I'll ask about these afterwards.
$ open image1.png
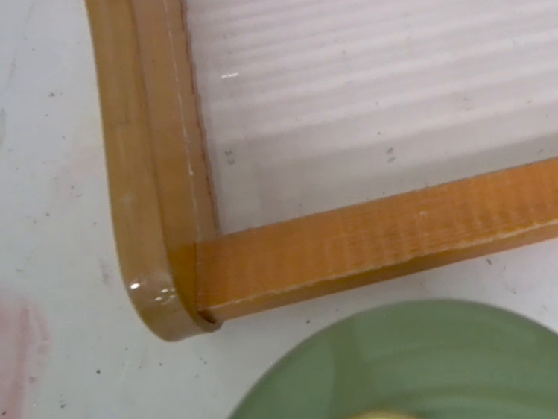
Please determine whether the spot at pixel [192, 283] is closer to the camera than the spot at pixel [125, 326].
yes
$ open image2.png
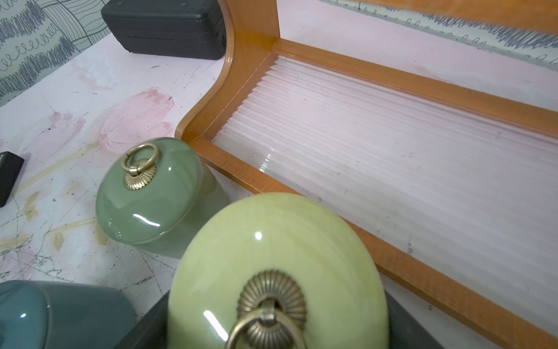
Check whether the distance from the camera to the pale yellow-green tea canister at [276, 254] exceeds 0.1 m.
no
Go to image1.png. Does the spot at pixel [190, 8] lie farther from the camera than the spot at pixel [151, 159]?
yes
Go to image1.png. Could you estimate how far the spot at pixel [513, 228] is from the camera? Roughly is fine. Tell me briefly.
About 0.12 m from the camera.
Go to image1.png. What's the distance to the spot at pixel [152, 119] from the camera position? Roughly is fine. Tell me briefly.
About 0.14 m.
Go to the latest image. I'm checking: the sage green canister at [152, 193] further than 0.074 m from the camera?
yes
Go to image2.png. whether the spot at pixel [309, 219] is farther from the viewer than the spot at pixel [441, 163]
no
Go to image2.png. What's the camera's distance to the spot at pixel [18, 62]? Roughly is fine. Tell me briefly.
About 0.36 m from the camera.
